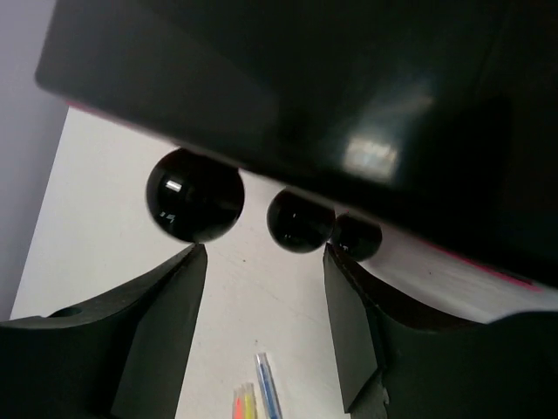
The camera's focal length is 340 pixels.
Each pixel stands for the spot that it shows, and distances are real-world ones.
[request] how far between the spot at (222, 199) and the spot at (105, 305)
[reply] About 4.5 centimetres.
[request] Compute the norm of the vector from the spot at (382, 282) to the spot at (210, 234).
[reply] Around 5.6 centimetres, point to point.
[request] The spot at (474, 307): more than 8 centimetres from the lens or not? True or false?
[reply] True.
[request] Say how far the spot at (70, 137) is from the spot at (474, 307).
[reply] roughly 67.0 centimetres
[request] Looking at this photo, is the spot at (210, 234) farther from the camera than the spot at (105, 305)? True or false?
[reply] True.
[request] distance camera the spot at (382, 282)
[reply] I'd estimate 10.2 centimetres.
